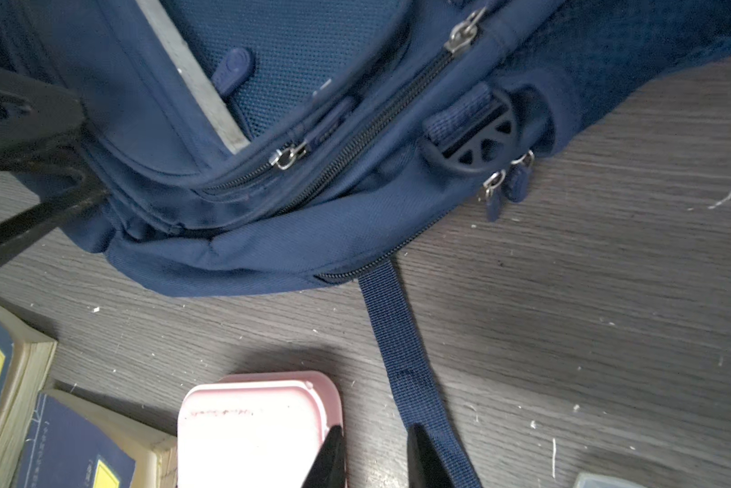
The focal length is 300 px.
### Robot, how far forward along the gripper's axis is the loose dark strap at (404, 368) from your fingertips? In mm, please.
The gripper's remaining advance to be level with the loose dark strap at (404, 368) is 60mm.

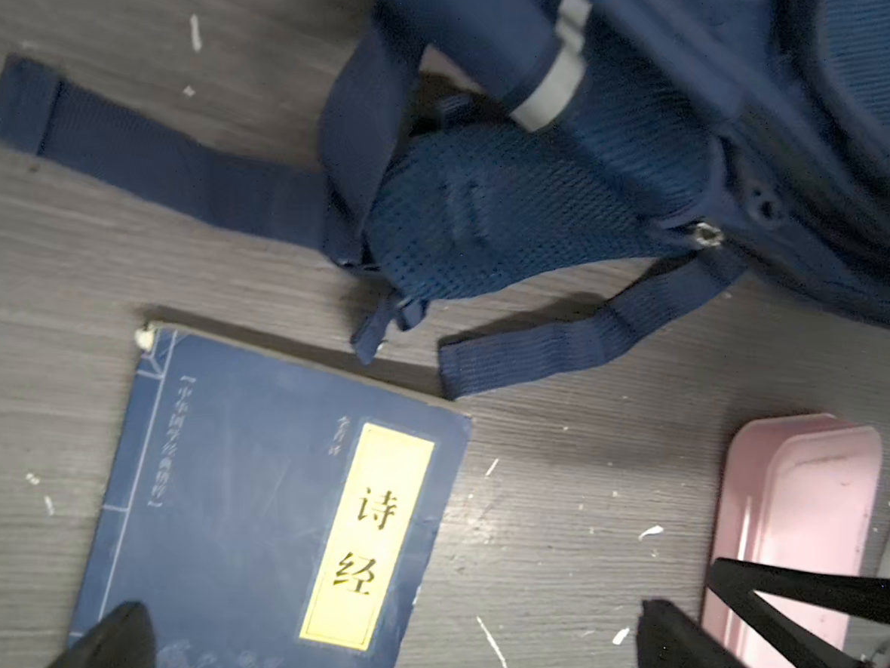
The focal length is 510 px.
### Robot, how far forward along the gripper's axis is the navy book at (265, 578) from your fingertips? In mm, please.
The gripper's remaining advance to be level with the navy book at (265, 578) is 75mm.

